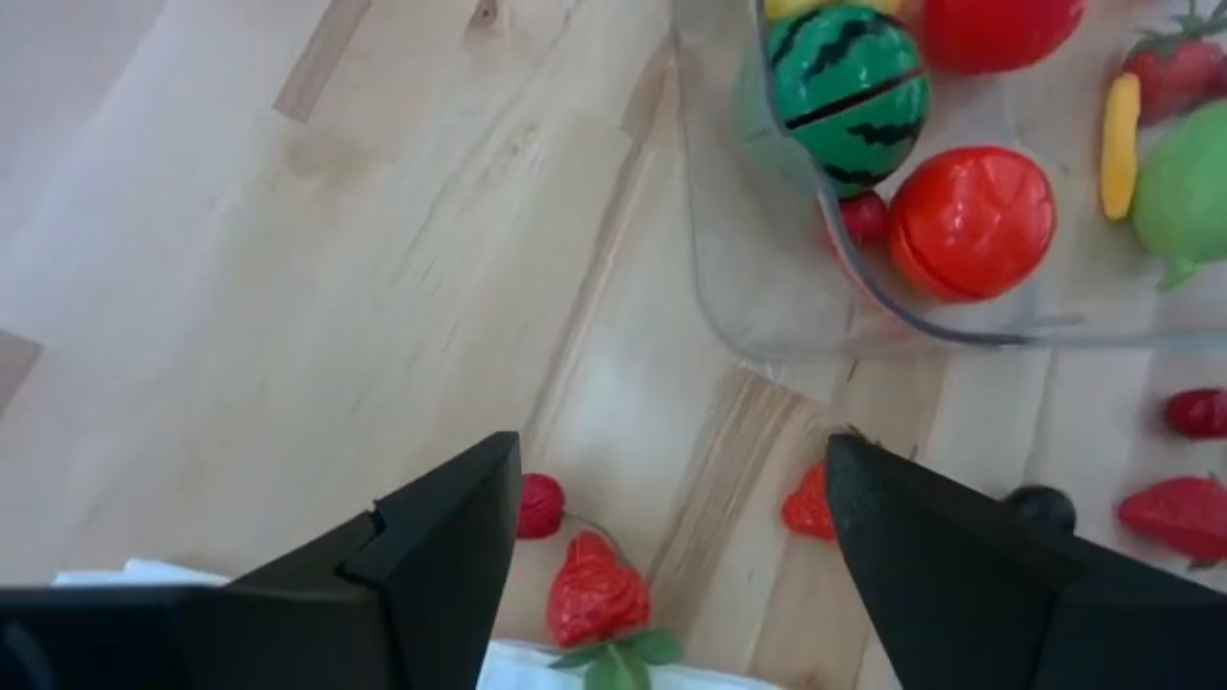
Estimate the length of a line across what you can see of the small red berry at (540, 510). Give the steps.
Physical span ≈ 2.0 cm
Edge pixels: (540, 474), (540, 539)
Span in the image = 539 - 474 = 65 px
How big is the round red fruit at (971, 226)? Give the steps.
Physical span ≈ 5.3 cm
Edge pixels: (971, 146), (971, 299)
Span in the image = 299 - 146 = 153 px
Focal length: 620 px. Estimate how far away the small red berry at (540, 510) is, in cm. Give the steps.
Depth = focal length · physical span / span in the image = 620 · 2.0 / 65 = 19.1 cm
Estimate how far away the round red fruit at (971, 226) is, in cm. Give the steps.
Depth = focal length · physical span / span in the image = 620 · 5.3 / 153 = 21.5 cm
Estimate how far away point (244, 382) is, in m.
0.193
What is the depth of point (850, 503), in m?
0.097
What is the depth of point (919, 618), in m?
0.080
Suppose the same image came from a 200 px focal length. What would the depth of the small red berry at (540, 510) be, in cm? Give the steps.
Depth = focal length · physical span / span in the image = 200 · 2.0 / 65 = 6.2 cm
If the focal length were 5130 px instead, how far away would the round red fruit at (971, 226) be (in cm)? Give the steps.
Depth = focal length · physical span / span in the image = 5130 · 5.3 / 153 = 177.7 cm
